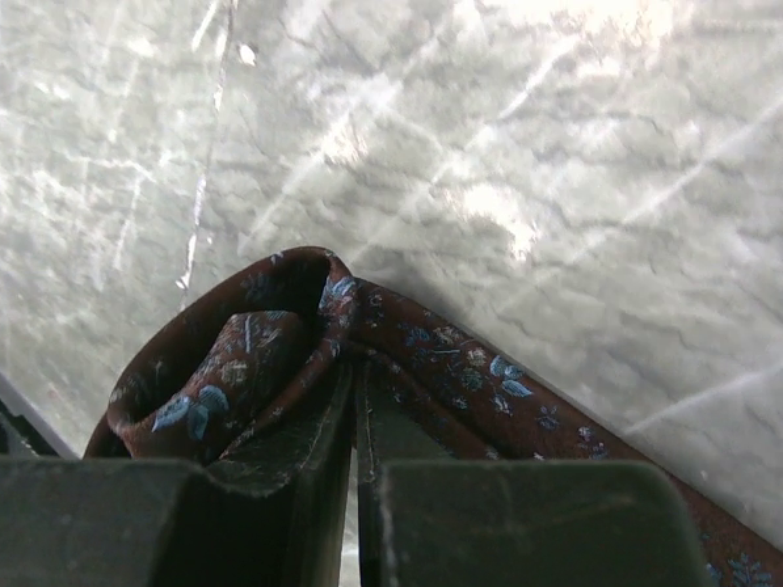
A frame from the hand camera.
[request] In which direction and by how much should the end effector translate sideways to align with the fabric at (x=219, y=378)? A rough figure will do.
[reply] 0.03 metres left
